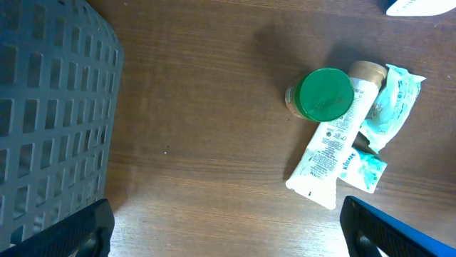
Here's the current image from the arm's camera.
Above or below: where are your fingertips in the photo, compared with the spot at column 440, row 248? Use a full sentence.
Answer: In the photo, the fingertips are above the spot at column 440, row 248.
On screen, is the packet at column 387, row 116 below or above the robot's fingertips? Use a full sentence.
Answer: In the image, the packet at column 387, row 116 is above the robot's fingertips.
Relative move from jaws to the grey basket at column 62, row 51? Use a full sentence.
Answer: Your fingertips get to the grey basket if you move the hand 14.7 cm to the left, 4.5 cm up and 14.1 cm forward.
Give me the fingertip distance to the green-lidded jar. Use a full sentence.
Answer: The Euclidean distance from the gripper fingertips to the green-lidded jar is 22.3 cm.
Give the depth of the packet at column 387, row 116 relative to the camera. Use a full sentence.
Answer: From the lens, the packet at column 387, row 116 is about 32.0 cm away.
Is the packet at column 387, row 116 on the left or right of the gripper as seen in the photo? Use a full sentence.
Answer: Compared with the jaws, the packet at column 387, row 116 is off to the right.
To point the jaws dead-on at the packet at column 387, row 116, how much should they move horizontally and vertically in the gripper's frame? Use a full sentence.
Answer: The alignment correction needed for the packet at column 387, row 116 in the gripper's frame is 22.0 cm to the right and 5.3 cm down.
